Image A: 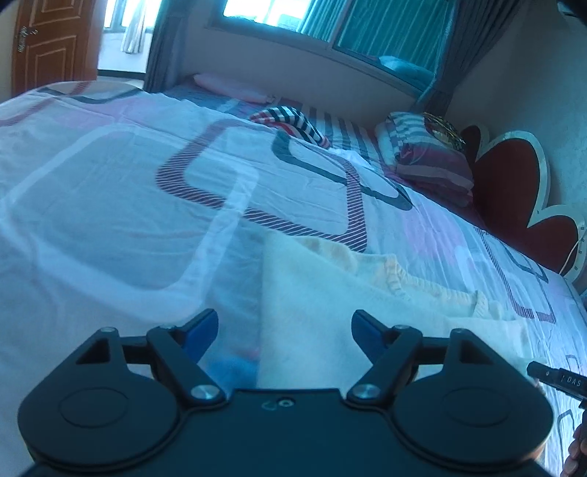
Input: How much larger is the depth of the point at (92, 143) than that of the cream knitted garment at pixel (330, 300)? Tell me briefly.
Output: Approximately 0.052 m.
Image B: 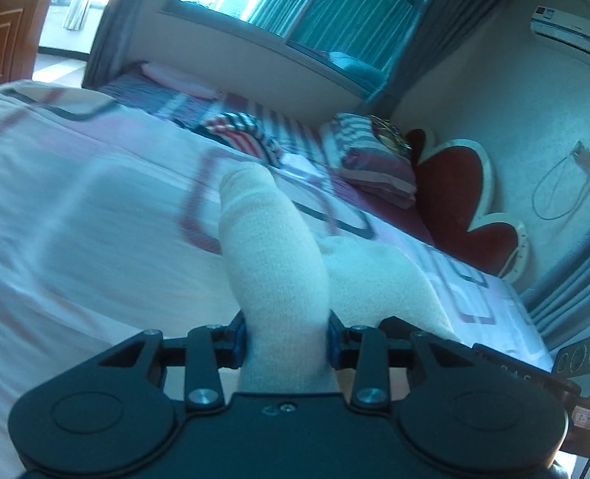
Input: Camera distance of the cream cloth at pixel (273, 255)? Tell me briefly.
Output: 0.134 m, roughly.
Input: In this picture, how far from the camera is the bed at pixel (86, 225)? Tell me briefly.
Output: It's 0.234 m away.
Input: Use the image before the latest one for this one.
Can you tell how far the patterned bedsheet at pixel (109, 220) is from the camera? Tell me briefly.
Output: It's 0.210 m away.
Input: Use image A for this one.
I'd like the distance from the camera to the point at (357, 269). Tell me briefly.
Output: Looks like 0.272 m.
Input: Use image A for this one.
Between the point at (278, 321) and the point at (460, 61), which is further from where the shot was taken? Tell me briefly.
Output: The more distant is the point at (460, 61).
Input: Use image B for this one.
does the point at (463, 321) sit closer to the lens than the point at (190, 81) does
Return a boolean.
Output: true
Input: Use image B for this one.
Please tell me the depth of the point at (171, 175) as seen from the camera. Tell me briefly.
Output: Roughly 0.367 m from the viewpoint.
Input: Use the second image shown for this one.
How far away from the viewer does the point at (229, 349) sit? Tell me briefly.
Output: About 0.096 m from the camera.
